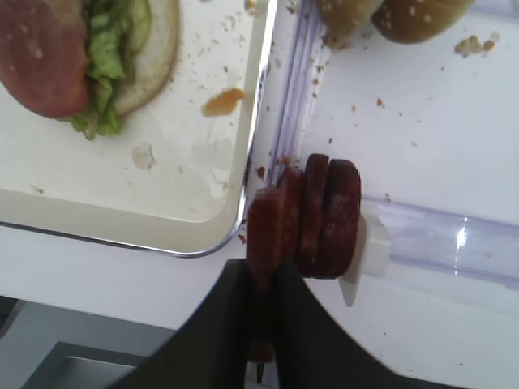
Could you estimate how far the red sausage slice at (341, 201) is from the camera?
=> around 162 millimetres
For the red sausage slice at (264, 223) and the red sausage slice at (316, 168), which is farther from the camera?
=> the red sausage slice at (316, 168)
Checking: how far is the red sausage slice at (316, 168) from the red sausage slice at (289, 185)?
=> around 14 millimetres
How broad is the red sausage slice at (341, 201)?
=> around 15 millimetres
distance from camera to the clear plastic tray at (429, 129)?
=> around 206 millimetres
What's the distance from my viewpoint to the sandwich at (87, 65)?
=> around 171 millimetres
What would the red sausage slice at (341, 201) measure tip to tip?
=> around 51 millimetres
